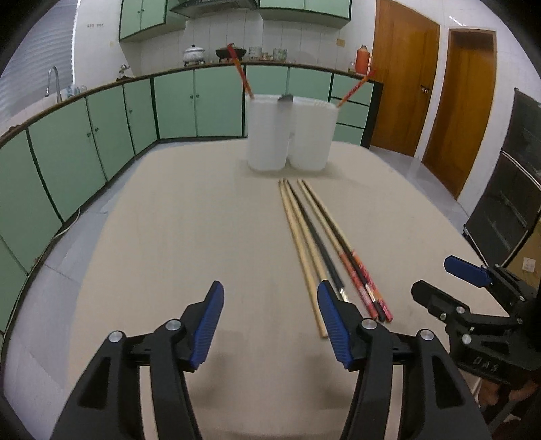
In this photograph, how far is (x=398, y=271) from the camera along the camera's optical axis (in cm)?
20.2

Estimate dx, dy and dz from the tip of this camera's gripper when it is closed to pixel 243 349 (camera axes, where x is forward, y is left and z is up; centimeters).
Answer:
(0.9, 2.0, -5.7)

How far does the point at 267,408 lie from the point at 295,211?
0.725ft

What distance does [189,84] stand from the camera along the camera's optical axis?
142.9cm

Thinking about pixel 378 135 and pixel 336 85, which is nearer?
pixel 336 85

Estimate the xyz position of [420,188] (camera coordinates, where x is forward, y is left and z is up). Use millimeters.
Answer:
(1489, -1353, 375)

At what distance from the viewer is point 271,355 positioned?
0.452ft

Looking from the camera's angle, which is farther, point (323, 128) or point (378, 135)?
point (378, 135)

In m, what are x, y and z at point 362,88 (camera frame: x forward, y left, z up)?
(1.337, -0.786, 1.208)

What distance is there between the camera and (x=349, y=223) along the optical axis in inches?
10.11

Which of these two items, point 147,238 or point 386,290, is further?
point 147,238

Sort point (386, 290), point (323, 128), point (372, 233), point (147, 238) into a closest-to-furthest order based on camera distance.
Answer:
point (386, 290) → point (147, 238) → point (372, 233) → point (323, 128)

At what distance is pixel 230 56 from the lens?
1422mm

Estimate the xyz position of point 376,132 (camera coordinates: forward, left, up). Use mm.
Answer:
(2070, -1284, 1175)

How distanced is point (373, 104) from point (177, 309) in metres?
1.989

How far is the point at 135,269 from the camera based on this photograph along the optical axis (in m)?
0.182

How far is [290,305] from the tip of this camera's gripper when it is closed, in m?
0.054

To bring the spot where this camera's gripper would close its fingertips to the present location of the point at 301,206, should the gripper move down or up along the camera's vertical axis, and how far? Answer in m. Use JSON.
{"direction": "up", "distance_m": 0.066}

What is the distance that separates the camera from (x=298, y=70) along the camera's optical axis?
1321 millimetres

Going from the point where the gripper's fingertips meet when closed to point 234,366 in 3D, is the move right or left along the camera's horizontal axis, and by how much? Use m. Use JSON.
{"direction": "left", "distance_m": 0.026}

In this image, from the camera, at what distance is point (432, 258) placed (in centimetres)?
21.8

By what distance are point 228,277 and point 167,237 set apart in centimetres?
9.3

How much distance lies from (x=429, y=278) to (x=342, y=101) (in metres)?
0.290

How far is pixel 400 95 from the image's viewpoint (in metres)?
1.677

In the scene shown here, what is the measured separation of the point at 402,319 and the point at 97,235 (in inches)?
50.76

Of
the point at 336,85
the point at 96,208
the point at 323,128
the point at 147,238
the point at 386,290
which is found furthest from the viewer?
the point at 336,85

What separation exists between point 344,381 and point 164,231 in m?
0.240
